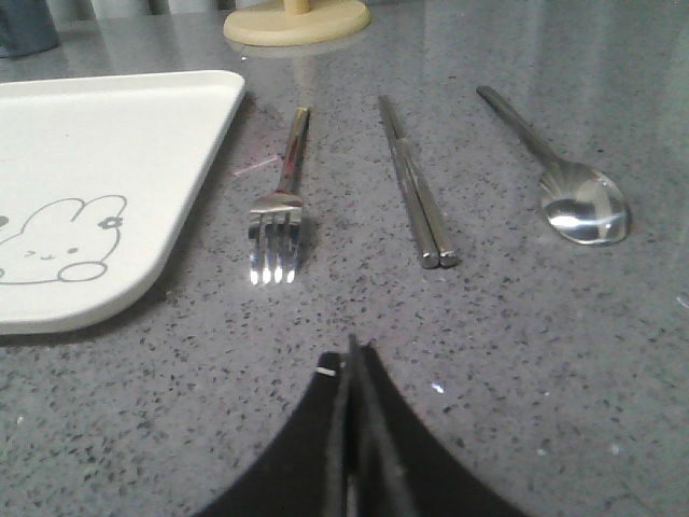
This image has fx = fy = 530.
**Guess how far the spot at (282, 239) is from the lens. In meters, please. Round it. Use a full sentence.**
From the viewpoint of this photo, the spot at (282, 239) is 0.23 m away.

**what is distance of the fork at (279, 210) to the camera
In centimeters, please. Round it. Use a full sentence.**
The fork at (279, 210) lies at roughly 23 cm from the camera.

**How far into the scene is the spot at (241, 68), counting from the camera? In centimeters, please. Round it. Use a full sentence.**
Seen from the camera, the spot at (241, 68) lies at a depth of 45 cm.

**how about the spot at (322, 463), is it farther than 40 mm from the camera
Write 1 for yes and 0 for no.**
1

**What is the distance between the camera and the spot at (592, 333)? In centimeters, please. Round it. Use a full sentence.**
Looking through the camera, the spot at (592, 333) is about 18 cm away.

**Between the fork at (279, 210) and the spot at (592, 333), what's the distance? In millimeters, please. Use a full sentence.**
Going straight from the fork at (279, 210) to the spot at (592, 333) covers 132 mm.

